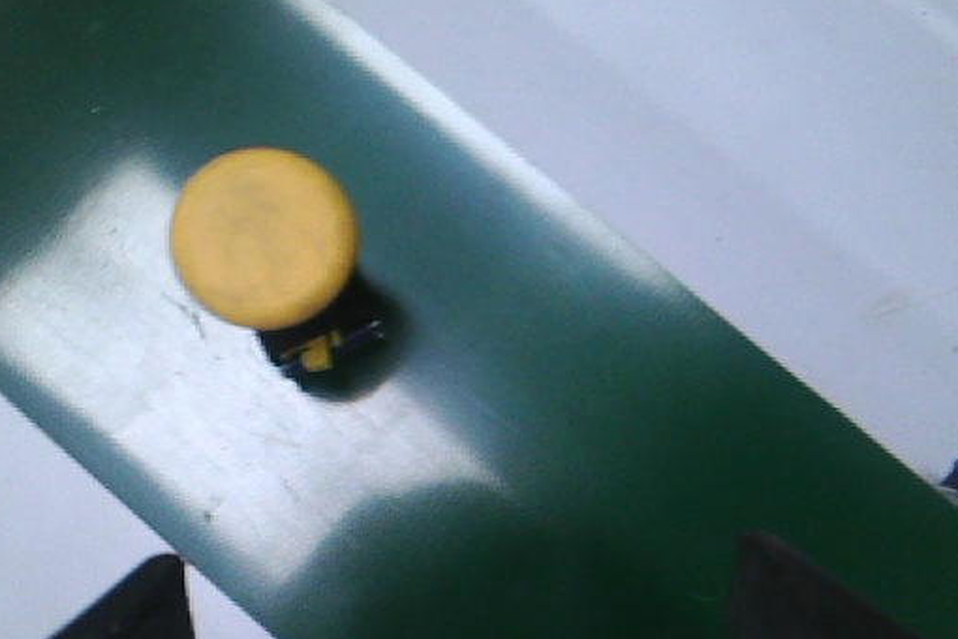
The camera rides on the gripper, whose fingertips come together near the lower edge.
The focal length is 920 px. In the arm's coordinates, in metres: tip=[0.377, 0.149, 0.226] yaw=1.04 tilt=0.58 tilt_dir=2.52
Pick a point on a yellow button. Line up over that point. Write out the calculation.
Yellow button: at (265, 239)
Where the gripper would land: (447, 593)
Gap right in the picture ≈ -0.038 m
Gap up in the picture ≈ 0.072 m
Picture right, in the arm's axes = (cos(yaw), sin(yaw)) = (cos(1.04), sin(1.04)) = (0.506, 0.862)
Picture up, in the arm's axes = (-sin(yaw), cos(yaw)) = (-0.862, 0.506)
Move = gap right · picture right + gap up · picture up = -0.038 · (0.506, 0.862) + 0.072 · (-0.862, 0.506) = (-0.081, 0.004) m
Target = tip + move = (0.377, 0.149) + (-0.081, 0.004) = (0.296, 0.153) m
Distance to move = √((-0.081)² + 0.004²) = 0.081 m
Already lined up (within 0.02 m)? 0.081 ≥ 0.02, so no
